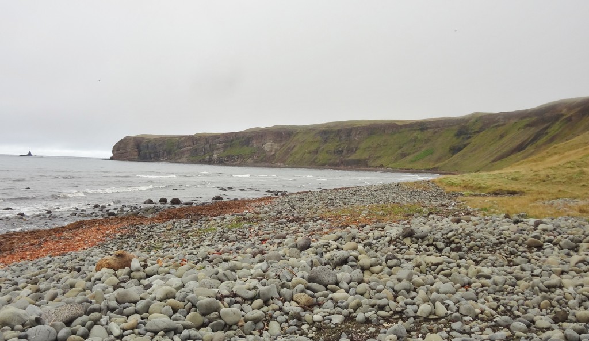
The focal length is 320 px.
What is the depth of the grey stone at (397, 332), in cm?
498.8
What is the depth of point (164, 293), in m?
5.848
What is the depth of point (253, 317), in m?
5.453
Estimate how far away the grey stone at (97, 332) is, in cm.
478.5
